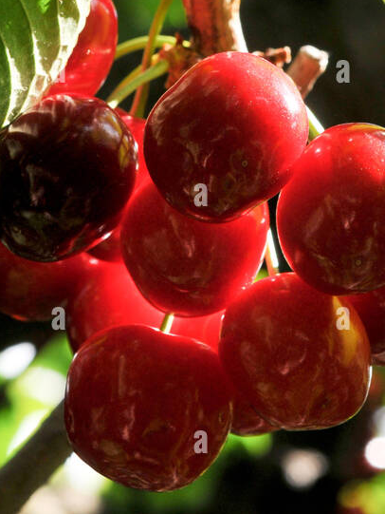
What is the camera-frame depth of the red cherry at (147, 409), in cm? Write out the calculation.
Opposite edges: (63, 408), (232, 408)
Physical span across the view ~ 2.5 cm
Span in the image = 232 - 63 = 169 px
Focal length ~ 2730 px
Distance from the camera = focal length * physical span / span in the image = 2730 * 2.5 / 169 = 40.4 cm
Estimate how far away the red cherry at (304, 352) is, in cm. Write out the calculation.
Opposite edges: (291, 273), (291, 431)
Physical span across the view ~ 2.3 cm
Span in the image = 431 - 273 = 158 px
Distance from the camera = focal length * physical span / span in the image = 2730 * 2.3 / 158 = 39.7 cm
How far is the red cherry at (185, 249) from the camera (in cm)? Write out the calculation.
Opposite edges: (120, 245), (266, 245)
Physical span across the view ~ 2.1 cm
Span in the image = 266 - 120 = 146 px
Distance from the camera = focal length * physical span / span in the image = 2730 * 2.1 / 146 = 39.3 cm
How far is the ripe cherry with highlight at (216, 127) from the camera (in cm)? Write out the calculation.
Opposite edges: (225, 51), (225, 222)
Physical span across the view ~ 2.4 cm
Span in the image = 222 - 51 = 171 px
Distance from the camera = focal length * physical span / span in the image = 2730 * 2.4 / 171 = 38.3 cm
